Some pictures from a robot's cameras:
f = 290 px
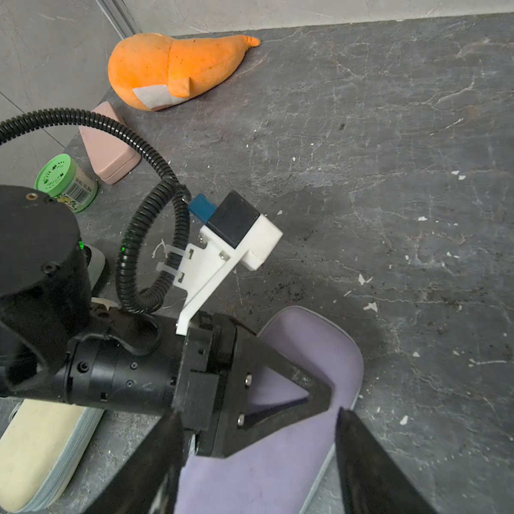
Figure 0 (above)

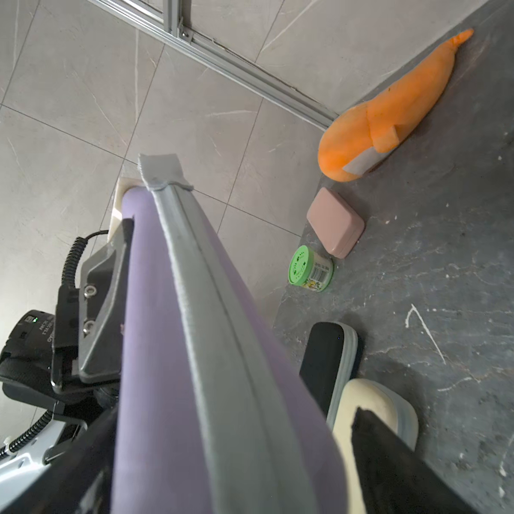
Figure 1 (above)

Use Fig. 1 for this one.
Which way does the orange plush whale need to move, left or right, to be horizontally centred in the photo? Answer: left
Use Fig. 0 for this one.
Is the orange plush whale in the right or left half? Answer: left
